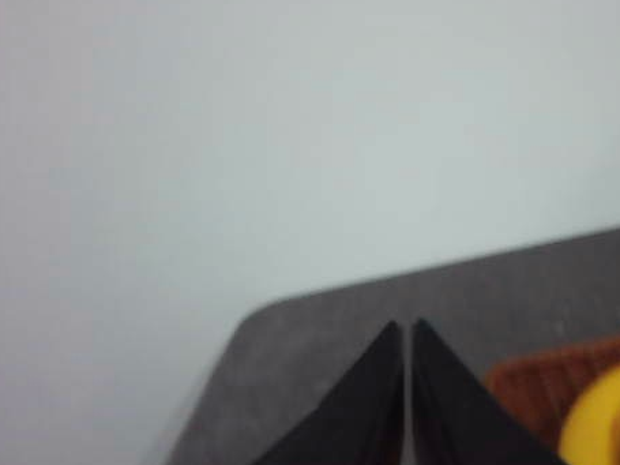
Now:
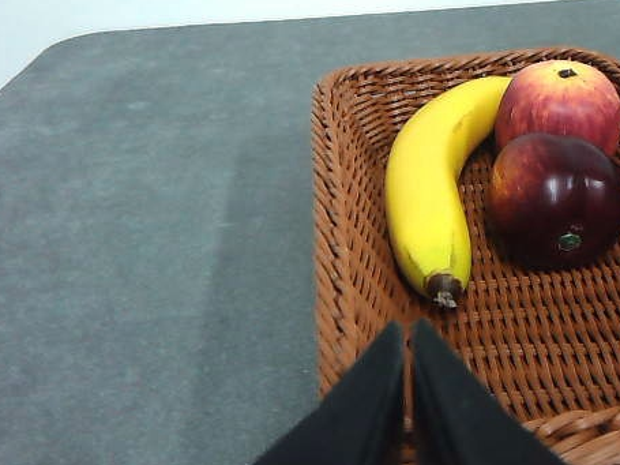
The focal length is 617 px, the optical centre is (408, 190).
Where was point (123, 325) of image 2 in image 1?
out of view
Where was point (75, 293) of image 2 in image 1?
out of view
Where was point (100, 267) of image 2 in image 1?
out of view
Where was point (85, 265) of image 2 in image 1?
out of view
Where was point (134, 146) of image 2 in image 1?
hidden
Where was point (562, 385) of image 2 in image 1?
out of view
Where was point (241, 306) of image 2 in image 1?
out of view
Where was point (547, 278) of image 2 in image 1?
out of view
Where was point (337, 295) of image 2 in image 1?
out of view
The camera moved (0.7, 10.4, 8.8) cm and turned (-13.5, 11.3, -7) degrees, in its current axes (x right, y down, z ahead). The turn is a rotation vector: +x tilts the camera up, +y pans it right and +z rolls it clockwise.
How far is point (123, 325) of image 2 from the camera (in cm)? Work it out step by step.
In image 1: out of view, so can't triangulate
Estimated depth ≈ 30.5 cm
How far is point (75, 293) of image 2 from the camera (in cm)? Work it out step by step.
In image 1: out of view, so can't triangulate
Estimated depth ≈ 32.7 cm
